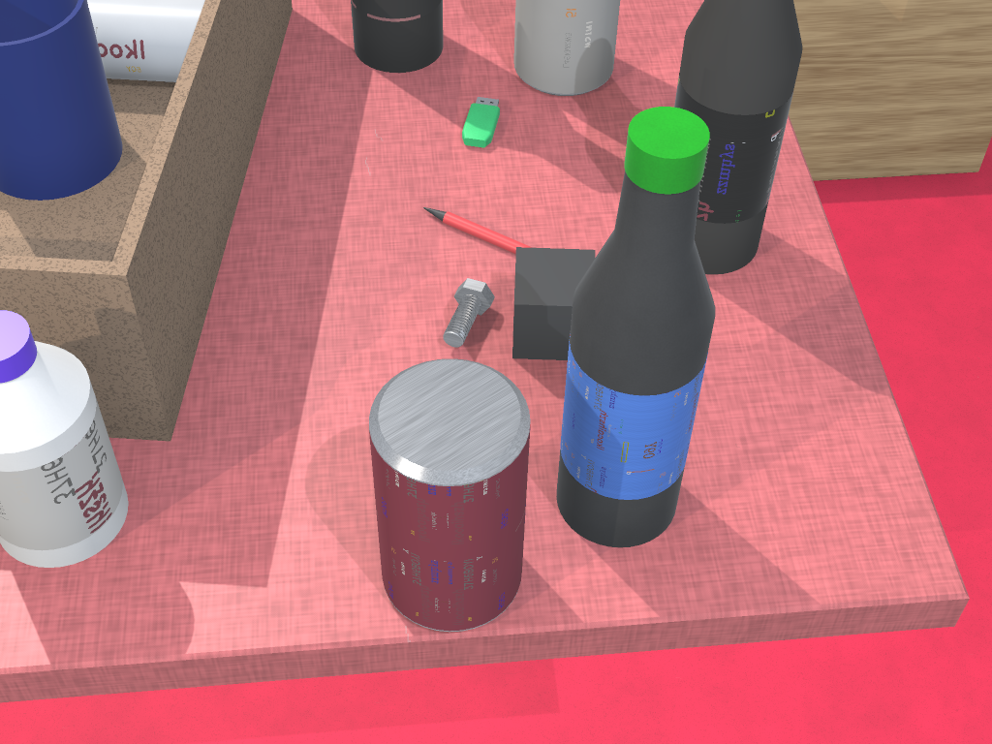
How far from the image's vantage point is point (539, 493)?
0.675m

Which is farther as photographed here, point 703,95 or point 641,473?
point 703,95

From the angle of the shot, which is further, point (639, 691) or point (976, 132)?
point (976, 132)

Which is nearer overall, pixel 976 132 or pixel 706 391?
pixel 706 391

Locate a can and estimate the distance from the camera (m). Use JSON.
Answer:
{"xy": [450, 491], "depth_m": 0.535}

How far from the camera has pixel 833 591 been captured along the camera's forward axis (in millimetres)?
640

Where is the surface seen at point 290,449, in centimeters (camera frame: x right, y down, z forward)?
(-10.5, 4.0, 69.0)

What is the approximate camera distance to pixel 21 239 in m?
0.782

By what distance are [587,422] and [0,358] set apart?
0.249m

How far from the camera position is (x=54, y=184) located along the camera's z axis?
0.797 meters

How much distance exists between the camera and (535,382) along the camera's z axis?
72.2 cm

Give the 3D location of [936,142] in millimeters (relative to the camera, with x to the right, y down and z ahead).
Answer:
(639, -333, 1966)

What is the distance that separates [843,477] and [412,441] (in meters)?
0.255

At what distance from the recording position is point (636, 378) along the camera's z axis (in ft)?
1.835

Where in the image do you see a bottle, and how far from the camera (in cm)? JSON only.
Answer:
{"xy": [638, 343], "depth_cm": 54.7}

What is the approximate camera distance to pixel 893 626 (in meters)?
0.655

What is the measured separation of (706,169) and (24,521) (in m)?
0.385

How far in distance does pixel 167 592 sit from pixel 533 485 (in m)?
0.184

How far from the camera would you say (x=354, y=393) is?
71.5 centimetres
